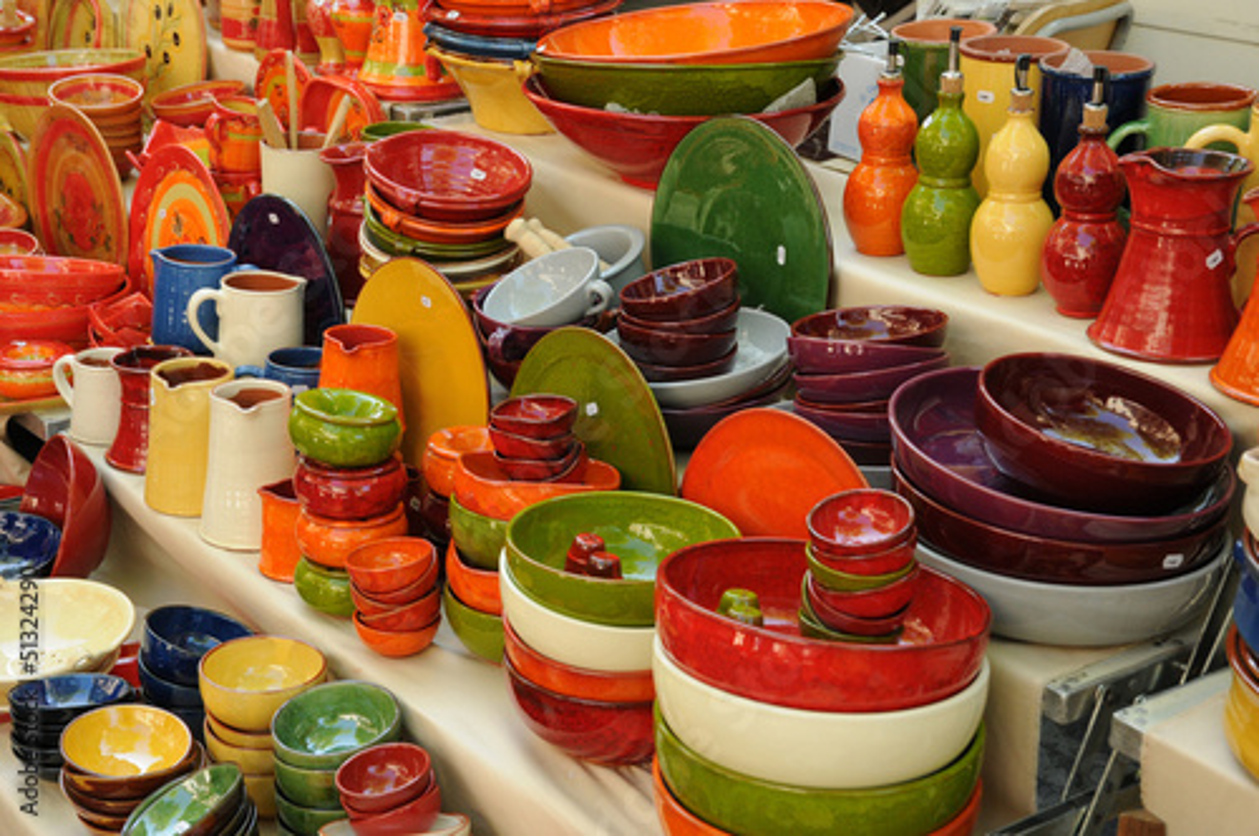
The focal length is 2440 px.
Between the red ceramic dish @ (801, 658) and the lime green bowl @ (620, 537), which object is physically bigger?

the red ceramic dish

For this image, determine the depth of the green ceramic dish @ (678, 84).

2.82 metres

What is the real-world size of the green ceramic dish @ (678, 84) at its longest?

0.34 metres

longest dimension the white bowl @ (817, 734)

0.25 metres

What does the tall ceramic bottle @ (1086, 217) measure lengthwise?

0.25 metres

